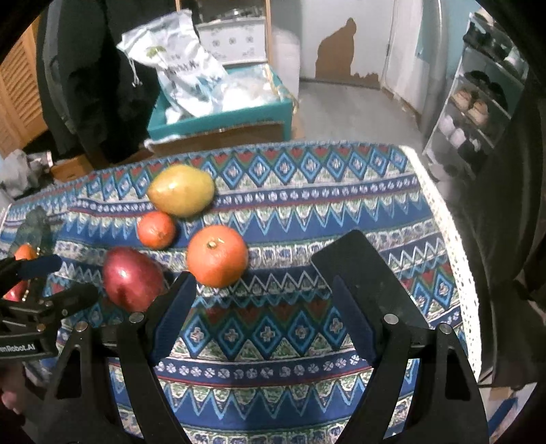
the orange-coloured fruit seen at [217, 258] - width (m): 0.060
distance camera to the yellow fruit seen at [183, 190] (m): 0.219
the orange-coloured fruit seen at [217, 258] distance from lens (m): 0.185
